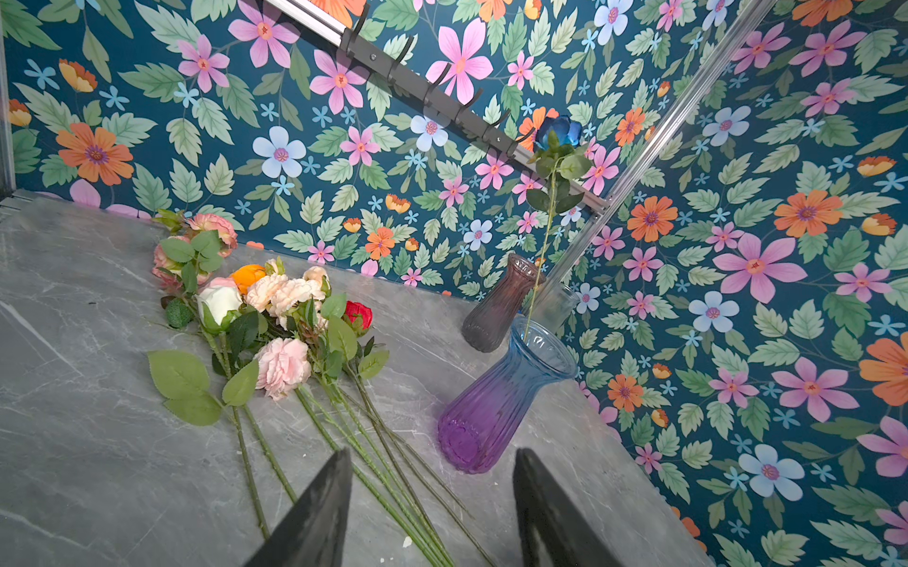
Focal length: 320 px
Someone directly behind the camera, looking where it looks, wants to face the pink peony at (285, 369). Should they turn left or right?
left
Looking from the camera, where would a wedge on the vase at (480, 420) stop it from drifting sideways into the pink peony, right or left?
left
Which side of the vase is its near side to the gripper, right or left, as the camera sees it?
left
